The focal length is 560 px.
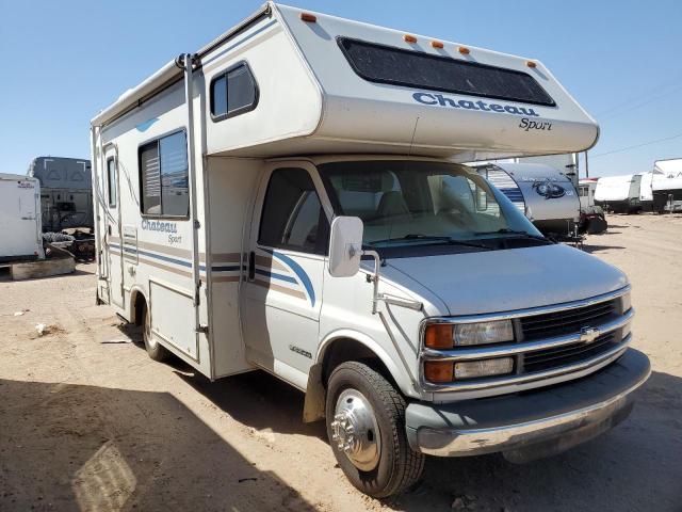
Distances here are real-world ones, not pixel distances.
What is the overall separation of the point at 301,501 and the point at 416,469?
0.76m

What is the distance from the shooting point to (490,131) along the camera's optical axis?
3.88 m

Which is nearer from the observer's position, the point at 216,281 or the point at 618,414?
the point at 618,414

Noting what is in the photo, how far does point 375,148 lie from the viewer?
3.95 meters

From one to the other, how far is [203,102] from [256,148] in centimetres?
79

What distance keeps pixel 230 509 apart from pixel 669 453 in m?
3.00

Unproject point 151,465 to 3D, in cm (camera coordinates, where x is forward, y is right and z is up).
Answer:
(390, -133, -147)

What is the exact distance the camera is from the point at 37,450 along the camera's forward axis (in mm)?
4125

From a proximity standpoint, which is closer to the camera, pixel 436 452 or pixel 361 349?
pixel 436 452

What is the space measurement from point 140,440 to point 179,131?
101 inches

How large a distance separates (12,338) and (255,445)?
5.20 meters

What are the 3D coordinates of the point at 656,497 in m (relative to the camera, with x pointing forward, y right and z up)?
(3.37, 1.91, -1.46)

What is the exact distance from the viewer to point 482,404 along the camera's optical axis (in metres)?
2.97

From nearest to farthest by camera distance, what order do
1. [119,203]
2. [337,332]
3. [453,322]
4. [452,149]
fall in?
[453,322] < [337,332] < [452,149] < [119,203]

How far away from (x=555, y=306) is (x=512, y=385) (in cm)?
51

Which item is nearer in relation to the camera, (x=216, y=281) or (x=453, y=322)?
(x=453, y=322)

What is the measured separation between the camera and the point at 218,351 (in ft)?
15.0

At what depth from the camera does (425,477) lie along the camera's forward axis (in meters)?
3.65

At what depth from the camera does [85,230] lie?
79.8 ft

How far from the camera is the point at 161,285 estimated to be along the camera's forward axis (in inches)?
216

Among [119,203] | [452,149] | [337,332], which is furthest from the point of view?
[119,203]

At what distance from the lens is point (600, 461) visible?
150 inches

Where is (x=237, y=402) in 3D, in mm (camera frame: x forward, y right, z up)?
(5082, -949, -1338)
